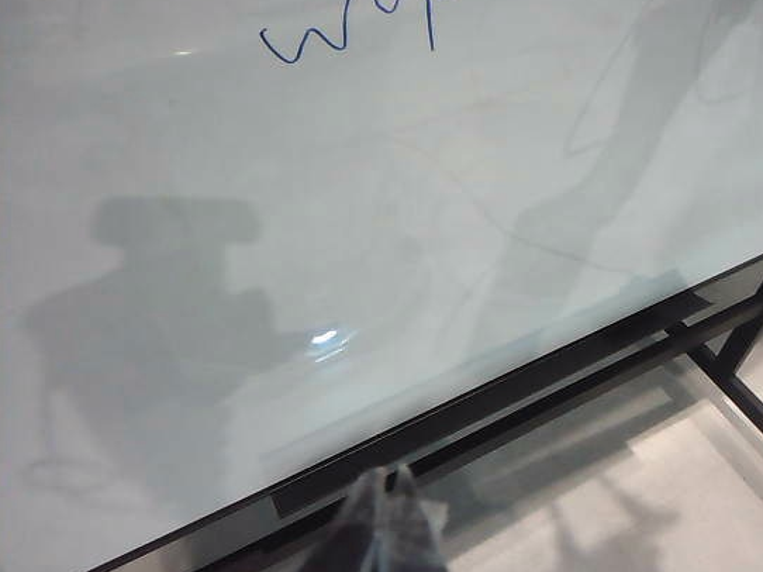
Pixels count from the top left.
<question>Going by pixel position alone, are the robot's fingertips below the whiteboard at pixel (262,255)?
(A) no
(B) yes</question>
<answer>(B) yes</answer>
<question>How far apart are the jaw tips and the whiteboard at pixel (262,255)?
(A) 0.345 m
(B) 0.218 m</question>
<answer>(A) 0.345 m</answer>
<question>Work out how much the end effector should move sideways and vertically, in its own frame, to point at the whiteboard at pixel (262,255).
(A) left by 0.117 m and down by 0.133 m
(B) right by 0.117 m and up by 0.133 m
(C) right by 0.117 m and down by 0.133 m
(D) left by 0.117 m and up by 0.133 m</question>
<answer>(A) left by 0.117 m and down by 0.133 m</answer>
